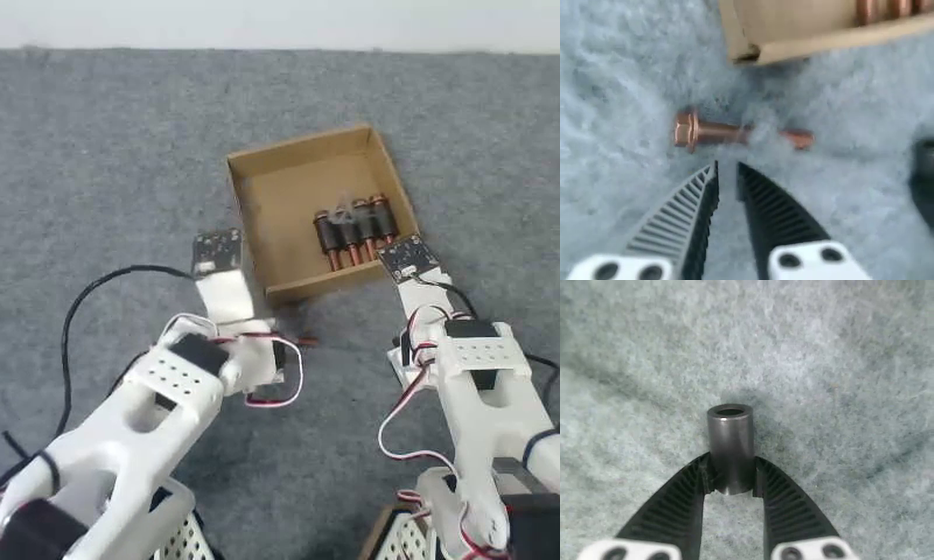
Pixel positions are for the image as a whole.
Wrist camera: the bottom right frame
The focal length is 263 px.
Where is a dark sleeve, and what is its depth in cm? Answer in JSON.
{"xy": [729, 446], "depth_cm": 10.4}
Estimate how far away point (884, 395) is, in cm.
12.1
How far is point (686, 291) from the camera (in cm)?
10.4
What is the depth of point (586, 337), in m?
0.104
